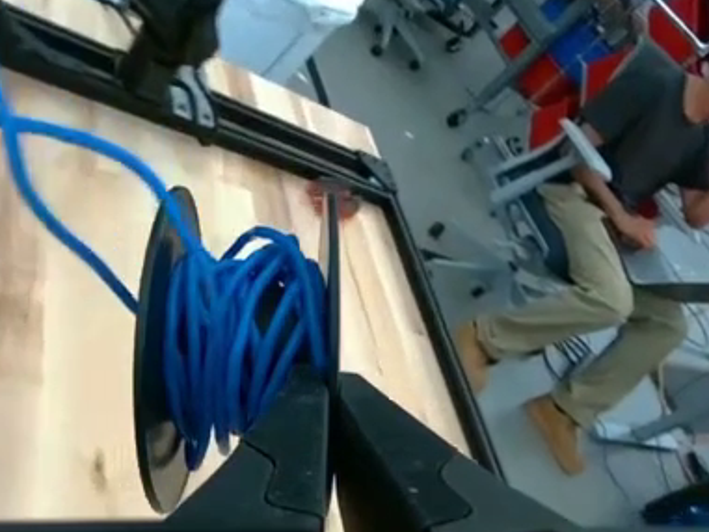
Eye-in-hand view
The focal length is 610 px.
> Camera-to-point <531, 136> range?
10.7 ft, roughly.
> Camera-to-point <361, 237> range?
2.5 ft, roughly.
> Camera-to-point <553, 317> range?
6.8 ft, roughly.
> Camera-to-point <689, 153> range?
7.3 ft, roughly.
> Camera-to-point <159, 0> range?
1.7 ft, roughly.
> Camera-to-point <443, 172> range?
10.3 ft, roughly.
